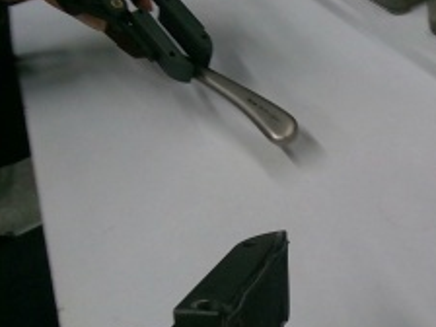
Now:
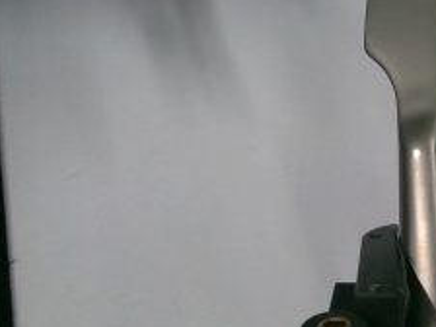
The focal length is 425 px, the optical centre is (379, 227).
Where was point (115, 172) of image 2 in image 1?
[149, 218]
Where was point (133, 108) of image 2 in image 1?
[158, 167]
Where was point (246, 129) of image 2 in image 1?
[263, 162]
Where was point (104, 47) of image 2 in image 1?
[127, 129]
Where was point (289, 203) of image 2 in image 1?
[314, 209]
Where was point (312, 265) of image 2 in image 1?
[346, 253]
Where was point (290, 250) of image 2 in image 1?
[323, 244]
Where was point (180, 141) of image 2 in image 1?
[205, 182]
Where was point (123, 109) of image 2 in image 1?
[150, 170]
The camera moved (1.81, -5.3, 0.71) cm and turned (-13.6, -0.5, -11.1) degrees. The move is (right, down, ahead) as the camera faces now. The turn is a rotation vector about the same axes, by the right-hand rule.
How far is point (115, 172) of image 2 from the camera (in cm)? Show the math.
Match in image 1: (149, 218)
Lens distortion: small
Without the rotation = (149, 218) rotated by (13.6, 0.5, 11.1) degrees = (159, 69)
Parallax in y = 69 − 172 = -103 px
Pixels from centre = 69 − 227 = -158 px
Depth = (focal length × move down − pixels from centre × move ahead) ÷ parallax = (425 × (-5.3) − (-158) × 0.71) ÷ (-103) = (-2252.5 − (-112.18)) ÷ (-103) = -2140.32 ÷ (-103) = 20.8 cm
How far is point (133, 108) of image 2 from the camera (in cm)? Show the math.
Match in image 1: (158, 167)
Lens distortion: small
Without the rotation = (158, 167) rotated by (13.6, 0.5, 11.1) degrees = (173, 14)
Parallax in y = 14 − 108 = -94 px
Pixels from centre = 14 − 227 = -213 px
Depth = (focal length × move down − pixels from centre × move ahead) ÷ parallax = (425 × (-5.3) − (-213) × 0.71) ÷ (-94) = (-2252.5 − (-151.23)) ÷ (-94) = -2101.27 ÷ (-94) = 22.4 cm
